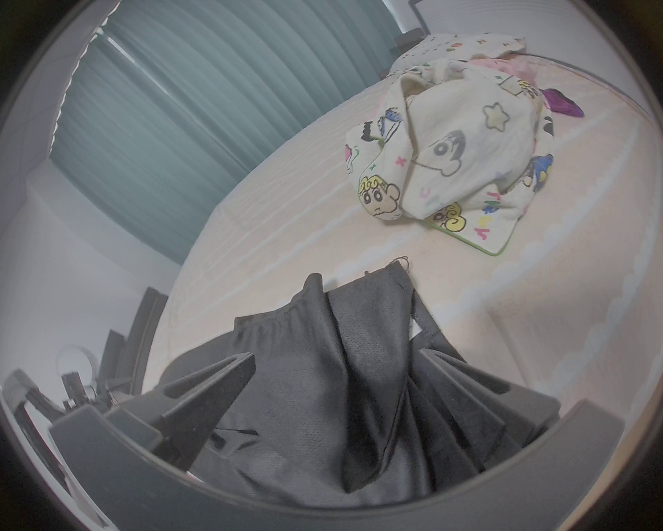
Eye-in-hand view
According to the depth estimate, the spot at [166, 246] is 1742 mm from the camera.
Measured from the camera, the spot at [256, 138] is 1169 mm away.
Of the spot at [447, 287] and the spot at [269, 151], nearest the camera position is the spot at [447, 287].
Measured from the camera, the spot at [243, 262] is 319 mm away.
